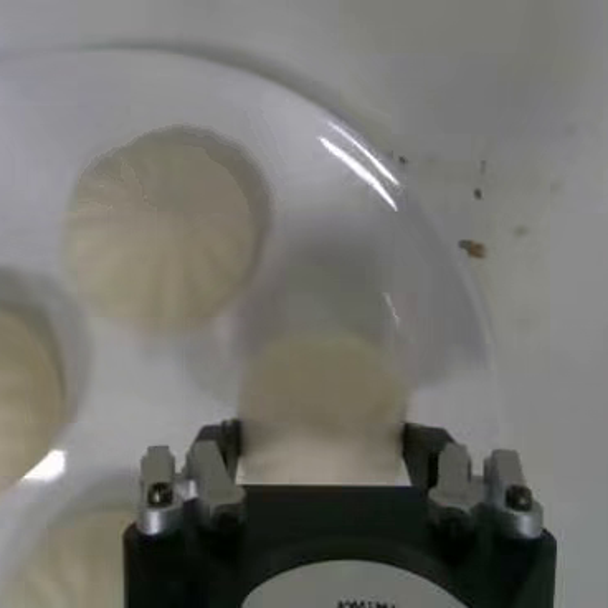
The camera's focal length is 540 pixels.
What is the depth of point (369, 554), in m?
0.134
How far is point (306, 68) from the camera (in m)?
0.272
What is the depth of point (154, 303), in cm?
22.9
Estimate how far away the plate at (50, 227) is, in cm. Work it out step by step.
Real size: about 18.3 cm
Edges: (0, 64), (132, 488)
Apparent size = sqrt((132 - 0)^2 + (488 - 64)^2) = 444 px
Depth = focal length * real size / apparent size = 540 * 18.3 / 444 = 22.3 cm
